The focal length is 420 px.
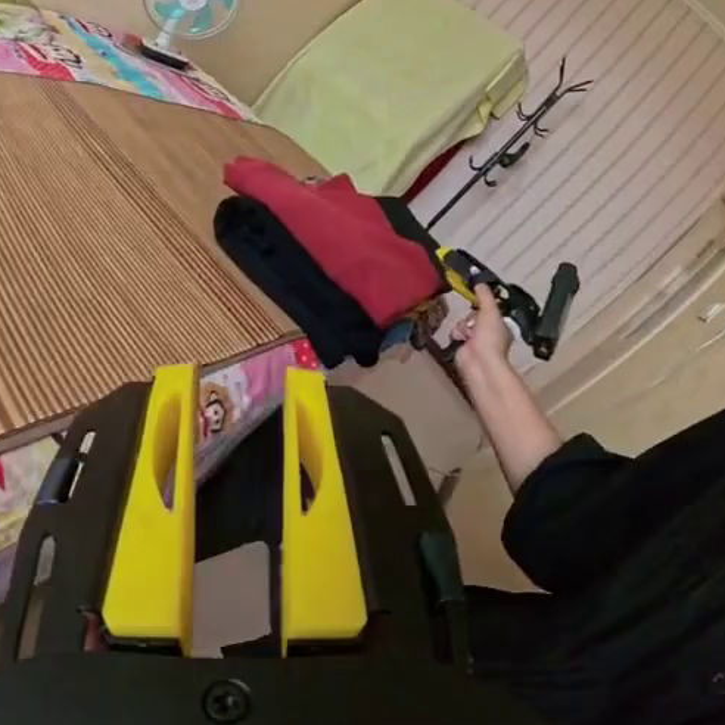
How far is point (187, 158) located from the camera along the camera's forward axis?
2.445ft

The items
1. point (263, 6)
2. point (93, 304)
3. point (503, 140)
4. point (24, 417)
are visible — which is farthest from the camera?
point (503, 140)

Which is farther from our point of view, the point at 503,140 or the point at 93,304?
the point at 503,140

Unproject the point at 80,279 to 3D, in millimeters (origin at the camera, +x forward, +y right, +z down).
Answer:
(362, -289, -92)

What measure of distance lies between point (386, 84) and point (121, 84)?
161.6 centimetres

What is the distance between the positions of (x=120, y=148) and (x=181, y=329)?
17.60 inches

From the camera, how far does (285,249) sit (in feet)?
1.94

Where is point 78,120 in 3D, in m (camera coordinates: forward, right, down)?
(0.571, -0.490, -0.467)

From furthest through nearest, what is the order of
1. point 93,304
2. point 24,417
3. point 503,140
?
point 503,140, point 93,304, point 24,417

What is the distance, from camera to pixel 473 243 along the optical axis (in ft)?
8.38

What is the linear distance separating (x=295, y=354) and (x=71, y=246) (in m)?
0.32

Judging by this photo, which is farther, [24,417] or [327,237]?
[327,237]

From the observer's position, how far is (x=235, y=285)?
0.56 m

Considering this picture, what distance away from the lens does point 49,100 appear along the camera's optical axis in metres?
0.55

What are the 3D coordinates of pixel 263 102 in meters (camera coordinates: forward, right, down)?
(2.162, -0.500, -1.551)

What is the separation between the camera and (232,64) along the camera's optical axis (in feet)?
5.89

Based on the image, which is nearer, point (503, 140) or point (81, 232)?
point (81, 232)

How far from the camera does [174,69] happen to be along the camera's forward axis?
3.936 ft

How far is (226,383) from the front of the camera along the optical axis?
444 mm

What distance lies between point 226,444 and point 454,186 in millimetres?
2376

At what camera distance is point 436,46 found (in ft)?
6.34

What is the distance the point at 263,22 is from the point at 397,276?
79.75 inches

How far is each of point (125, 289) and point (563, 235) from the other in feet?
8.56
